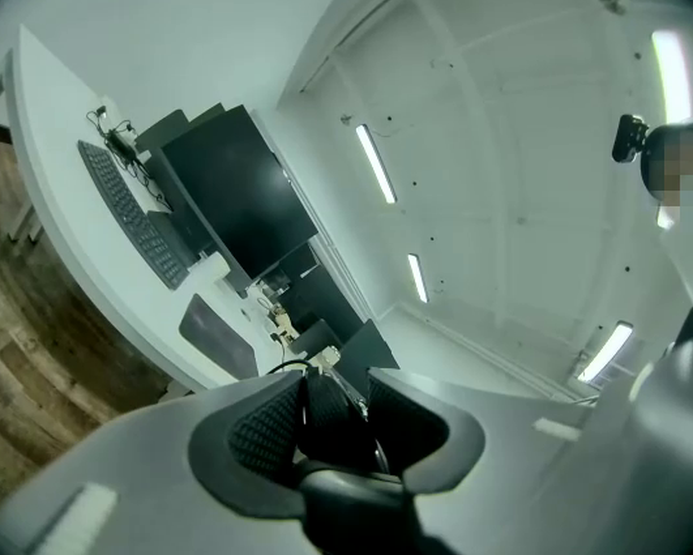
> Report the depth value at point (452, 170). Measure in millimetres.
2284 millimetres
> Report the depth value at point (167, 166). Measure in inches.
16.2 inches
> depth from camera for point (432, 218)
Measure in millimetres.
3071 millimetres
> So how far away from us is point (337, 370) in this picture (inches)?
34.9 inches
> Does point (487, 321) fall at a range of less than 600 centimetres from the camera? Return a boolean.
true
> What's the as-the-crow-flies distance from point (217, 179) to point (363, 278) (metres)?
3.911 metres
